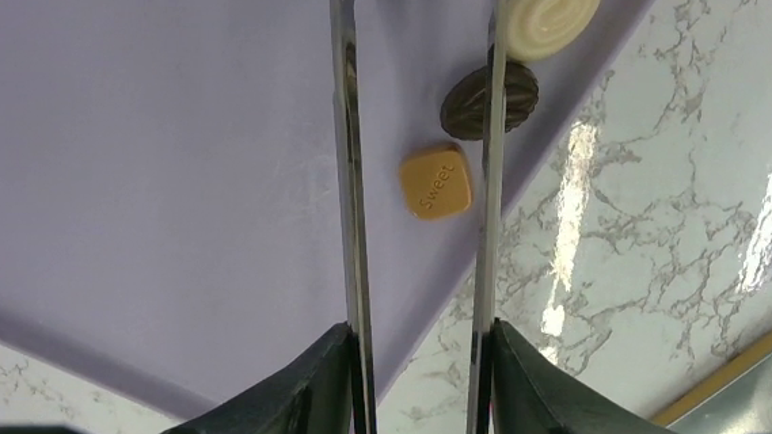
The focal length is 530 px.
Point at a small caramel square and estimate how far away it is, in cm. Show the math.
Location: (434, 175)
Opposite edges: (403, 191), (468, 174)
Apparent span = √((468 − 403)² + (191 − 174)²) = 67 px
Actual span ≈ 2.5 cm
Distance = focal length × actual span / apparent span = 530 × 2.5 / 67 = 19.8 cm
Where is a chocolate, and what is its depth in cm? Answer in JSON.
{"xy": [461, 117], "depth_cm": 18.6}
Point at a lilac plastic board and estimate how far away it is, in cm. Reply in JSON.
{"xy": [163, 261], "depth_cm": 22.2}
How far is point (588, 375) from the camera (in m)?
0.246
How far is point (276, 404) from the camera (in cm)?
8.8
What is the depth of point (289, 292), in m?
0.228
